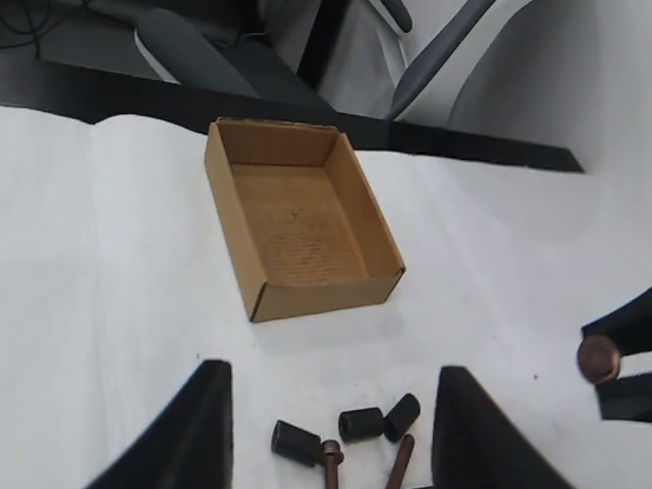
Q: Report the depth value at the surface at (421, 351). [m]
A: Approximately 0.432 meters.
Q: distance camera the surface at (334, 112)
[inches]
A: Approximately 24.4 inches.
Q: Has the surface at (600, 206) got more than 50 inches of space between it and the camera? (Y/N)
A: N.
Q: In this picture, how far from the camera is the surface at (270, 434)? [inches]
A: Approximately 13.7 inches.
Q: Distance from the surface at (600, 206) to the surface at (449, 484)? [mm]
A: Approximately 661 millimeters.
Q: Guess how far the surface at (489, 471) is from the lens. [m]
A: Approximately 0.083 meters.
